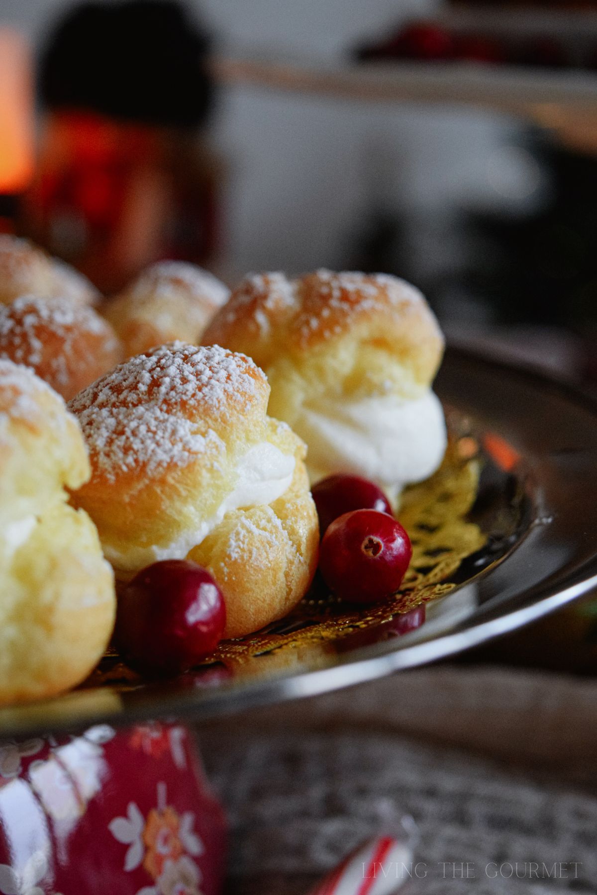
**Find the depth of the cream puff at (199,479). Give it in centimeters.**
26.0 centimeters

**Estimate, in the real 3D scene, the distance from the red cranberry at (169,617) to the cream puff at (199,479). Give it in centimeters.**
2.8 centimeters

**Tell me the distance from the viewpoint to the red cranberry at (169,617). Give it in centimeters.**
24.3 centimeters

